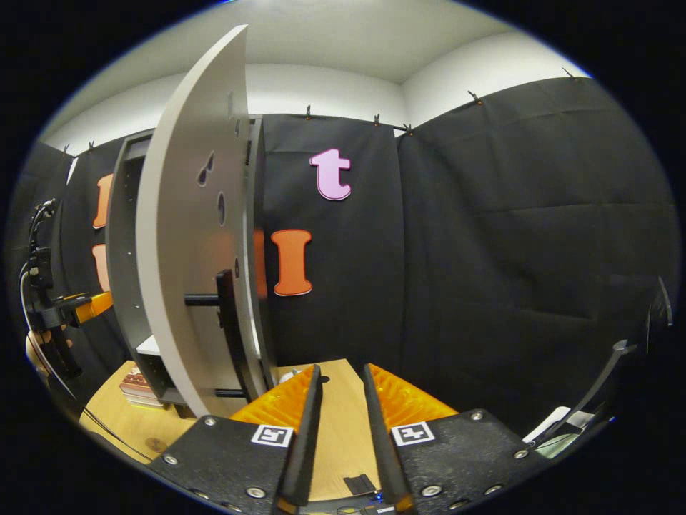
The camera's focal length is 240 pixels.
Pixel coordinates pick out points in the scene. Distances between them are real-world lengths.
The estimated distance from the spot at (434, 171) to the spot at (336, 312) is 350 mm.
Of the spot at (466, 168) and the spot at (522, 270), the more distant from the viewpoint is the spot at (466, 168).
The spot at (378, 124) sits 420 mm from the camera.
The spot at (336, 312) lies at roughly 411 mm from the camera.
